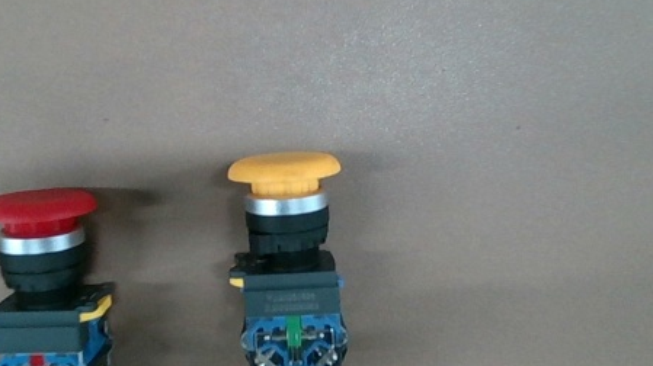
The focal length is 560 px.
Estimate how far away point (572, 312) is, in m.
0.224
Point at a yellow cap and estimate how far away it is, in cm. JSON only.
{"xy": [278, 175], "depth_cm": 19.2}
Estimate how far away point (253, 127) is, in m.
0.214
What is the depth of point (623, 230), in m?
0.221
